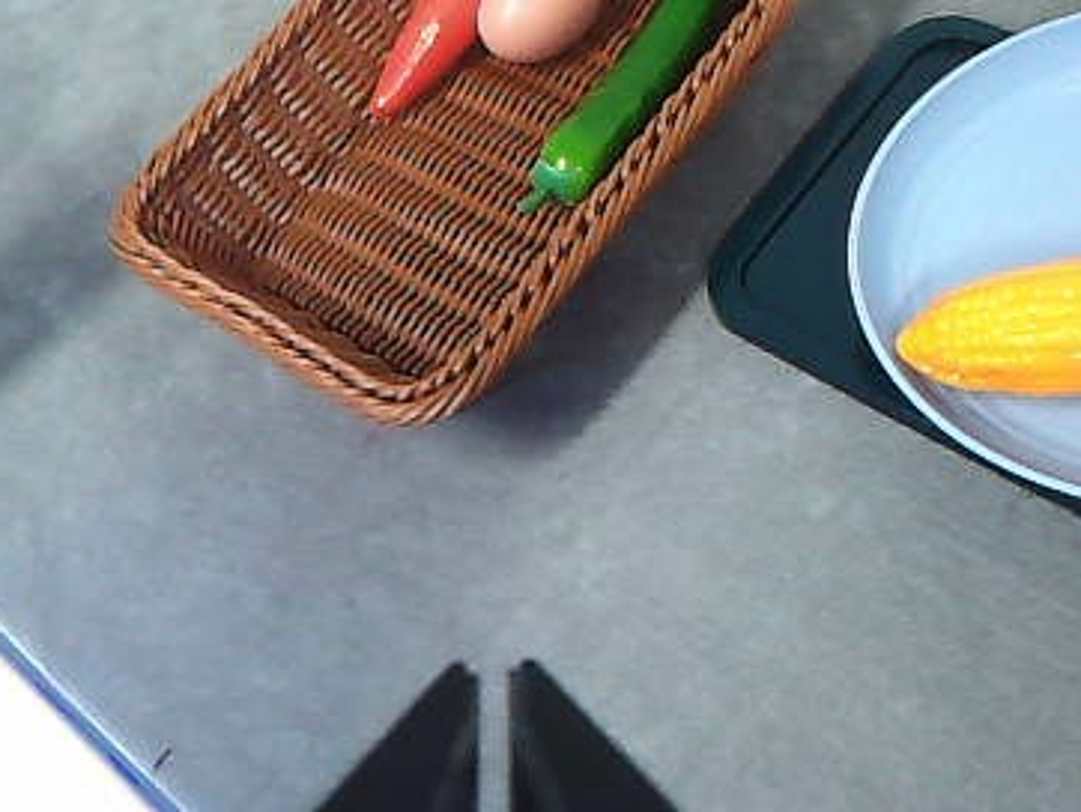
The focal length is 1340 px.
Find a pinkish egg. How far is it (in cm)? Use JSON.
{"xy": [544, 1], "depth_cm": 55.0}
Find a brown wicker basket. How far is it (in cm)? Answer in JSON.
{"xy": [318, 279], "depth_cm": 55.7}
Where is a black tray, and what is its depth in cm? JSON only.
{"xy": [798, 249], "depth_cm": 50.3}
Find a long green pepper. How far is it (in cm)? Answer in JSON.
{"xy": [640, 70], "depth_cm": 52.3}
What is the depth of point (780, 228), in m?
0.509
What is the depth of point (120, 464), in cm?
55.3
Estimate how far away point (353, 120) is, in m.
0.591
